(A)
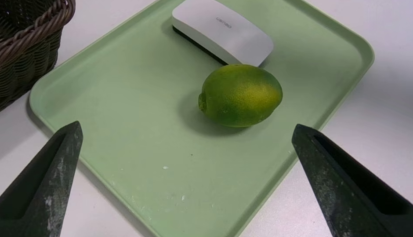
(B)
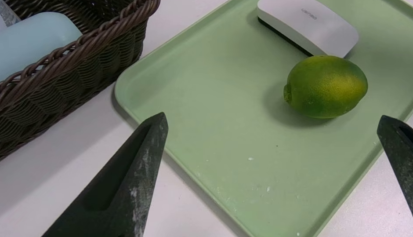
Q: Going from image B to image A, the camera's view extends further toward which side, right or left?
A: right
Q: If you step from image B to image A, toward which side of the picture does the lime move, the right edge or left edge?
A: left edge
